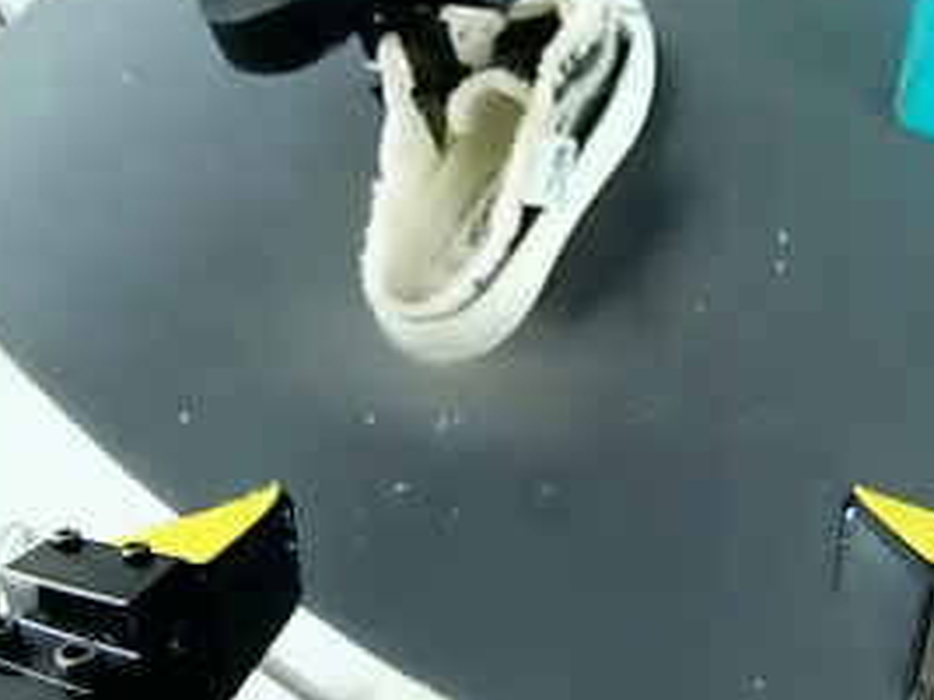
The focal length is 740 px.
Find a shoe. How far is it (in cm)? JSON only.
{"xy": [456, 222], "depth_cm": 35.9}
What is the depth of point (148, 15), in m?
0.526
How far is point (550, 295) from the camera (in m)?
0.364
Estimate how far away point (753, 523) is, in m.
0.298
